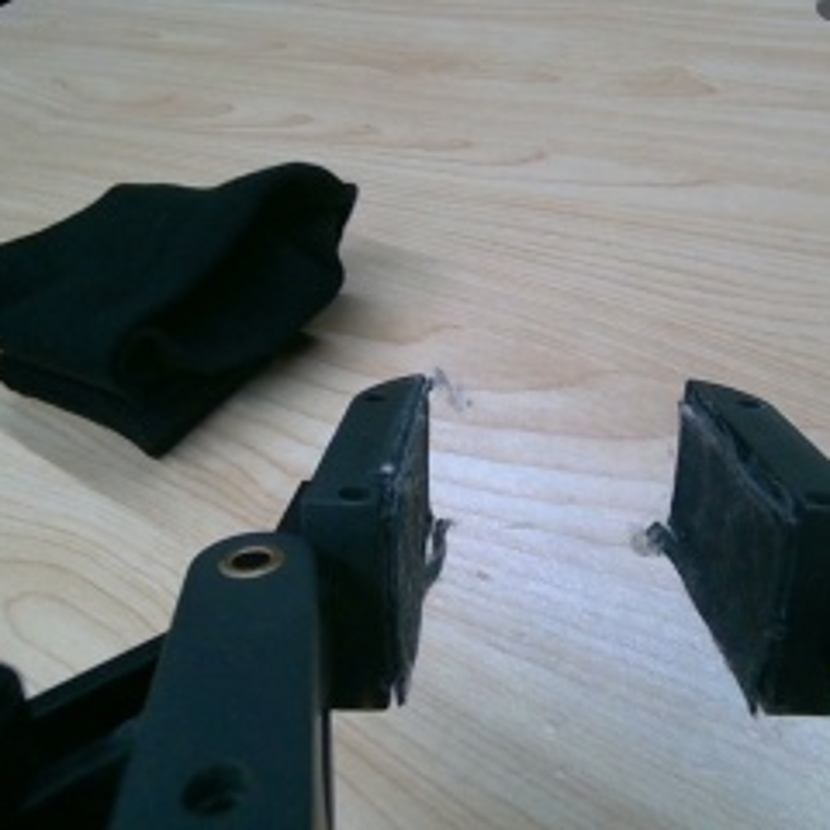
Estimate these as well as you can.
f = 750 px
Would you mind estimating how wide the black fabric near column 136, row 302 is, in millimeters? Digits only.
Answer:
115
Depth estimate for the black fabric near column 136, row 302, please. Measure in millimeters. Digits only.
Answer:
194
